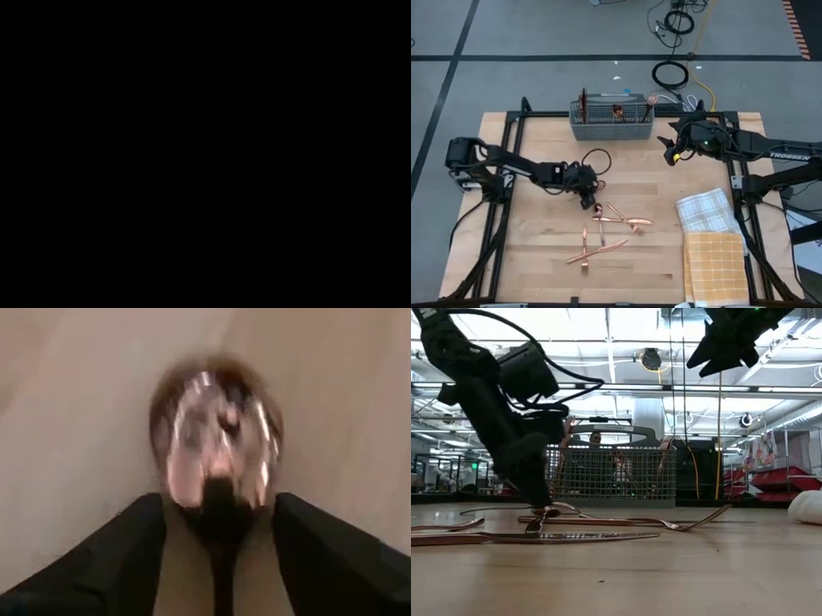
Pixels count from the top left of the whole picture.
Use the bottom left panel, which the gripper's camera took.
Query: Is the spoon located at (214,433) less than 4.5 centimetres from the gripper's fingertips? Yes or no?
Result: Yes.
